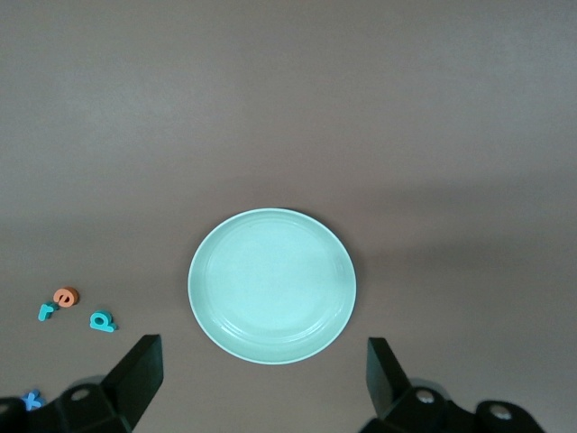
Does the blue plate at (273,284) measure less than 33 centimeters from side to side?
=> yes
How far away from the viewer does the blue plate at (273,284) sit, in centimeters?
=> Depth: 43.3 centimeters.
